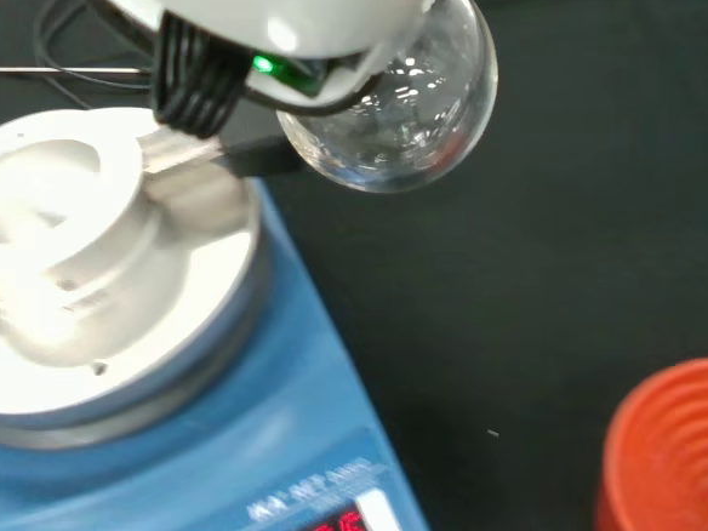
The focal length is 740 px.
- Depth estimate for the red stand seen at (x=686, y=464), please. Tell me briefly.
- Maybe 10.4 inches.
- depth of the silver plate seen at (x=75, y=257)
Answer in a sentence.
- The camera is 9.6 inches from the silver plate seen at (x=75, y=257).
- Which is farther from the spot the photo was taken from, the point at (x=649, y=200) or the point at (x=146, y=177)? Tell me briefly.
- Probably the point at (x=649, y=200).
